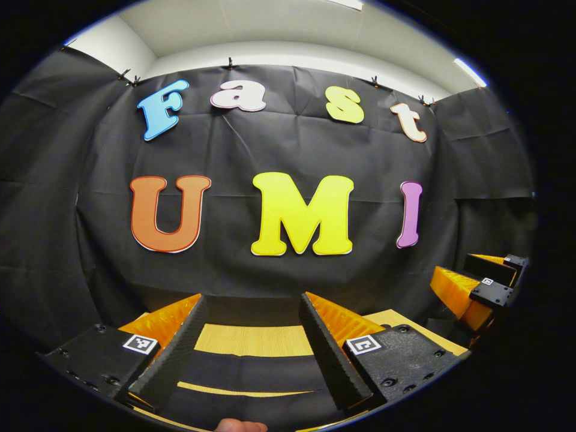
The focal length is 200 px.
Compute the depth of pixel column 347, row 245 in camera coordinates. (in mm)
491 mm
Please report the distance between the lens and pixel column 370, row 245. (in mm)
517 mm
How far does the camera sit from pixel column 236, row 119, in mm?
431 mm
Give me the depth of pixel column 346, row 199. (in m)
0.492 m
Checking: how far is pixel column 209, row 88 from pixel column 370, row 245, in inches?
27.9 in
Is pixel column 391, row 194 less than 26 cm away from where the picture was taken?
no
